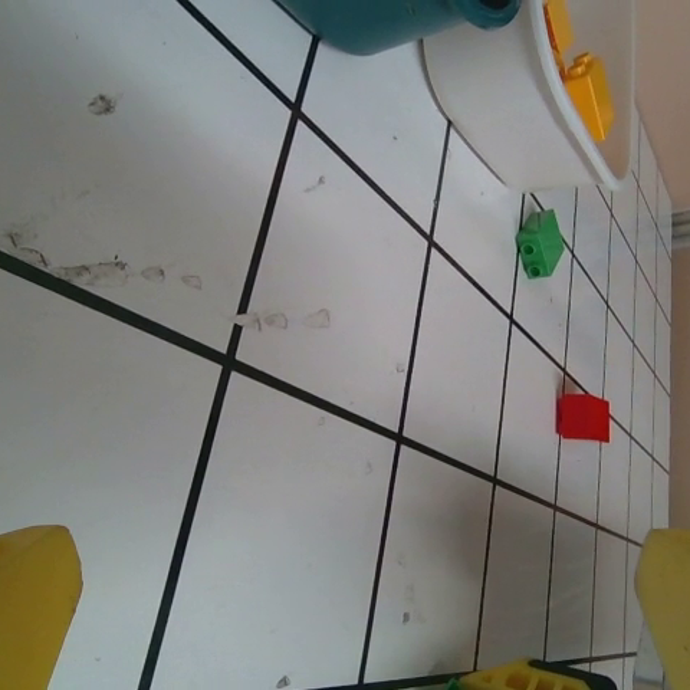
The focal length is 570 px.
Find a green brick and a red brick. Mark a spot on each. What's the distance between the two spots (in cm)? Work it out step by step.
Green brick: pixel (541, 240), depth ≈ 36.2 cm
Red brick: pixel (582, 416), depth ≈ 39.7 cm
Gap across the image ≈ 12.3 cm
Depth gap = 39.7 - 36.2 = 3.5 cm
Straight-line distance = sqrt(gap across the image^2 + depth gap^2) = sqrt(12.3^2 + 3.5^2) = 12.8 cm
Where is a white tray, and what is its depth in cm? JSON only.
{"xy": [498, 86], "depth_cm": 26.2}
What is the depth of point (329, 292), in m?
0.221
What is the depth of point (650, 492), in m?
0.618
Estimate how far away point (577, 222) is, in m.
0.471
